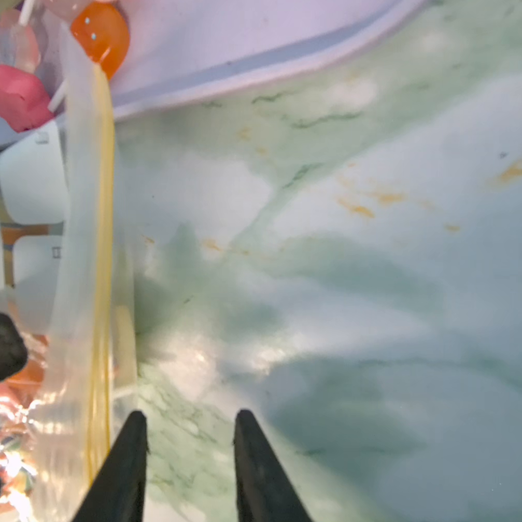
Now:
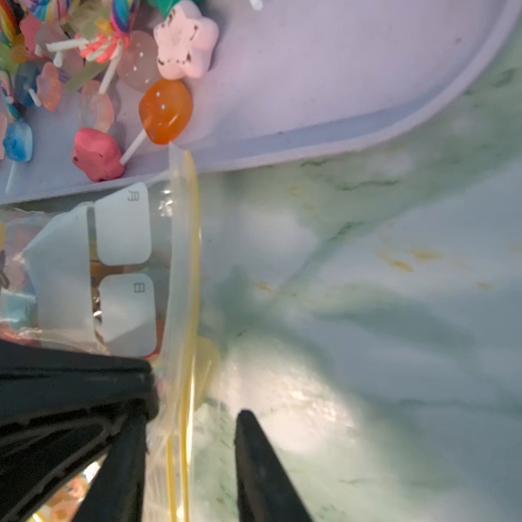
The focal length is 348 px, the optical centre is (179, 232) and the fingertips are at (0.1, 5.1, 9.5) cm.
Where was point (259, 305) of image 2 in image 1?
[208, 267]
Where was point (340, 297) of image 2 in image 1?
[296, 252]
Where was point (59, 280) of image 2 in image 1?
out of view
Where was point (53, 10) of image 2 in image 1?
out of view
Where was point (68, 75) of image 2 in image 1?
out of view
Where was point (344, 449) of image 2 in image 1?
[299, 419]
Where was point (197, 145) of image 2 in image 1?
[135, 84]
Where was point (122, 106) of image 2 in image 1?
[50, 42]
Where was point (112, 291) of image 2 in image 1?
[26, 257]
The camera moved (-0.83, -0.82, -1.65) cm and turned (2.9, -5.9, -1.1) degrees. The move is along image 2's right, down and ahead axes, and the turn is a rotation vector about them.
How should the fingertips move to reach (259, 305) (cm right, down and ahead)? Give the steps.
Match in image 1: (208, 267)
Lens distortion: small, but non-square pixels can throw off triangulation
Depth by eye ≈ 12.2 cm
Right of the camera ≈ 2.8 cm
Down from the camera ≈ 2.4 cm
From the fingertips = (right, down, depth) - fingertips = (2.8, 2.4, 12.2) - (0.1, 5.1, 9.5) = (2.7, -2.7, 2.7) cm
Between the fingers? no
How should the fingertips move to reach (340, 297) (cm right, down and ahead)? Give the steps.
Match in image 1: (296, 252)
Lens distortion: small, but non-square pixels can throw off triangulation
Depth by eye ≈ 10.5 cm
Right of the camera ≈ 4.8 cm
Down from the camera ≈ 1.8 cm
From the fingertips = (right, down, depth) - fingertips = (4.8, 1.8, 10.5) - (0.1, 5.1, 9.5) = (4.7, -3.3, 1.0) cm
Between the fingers? no
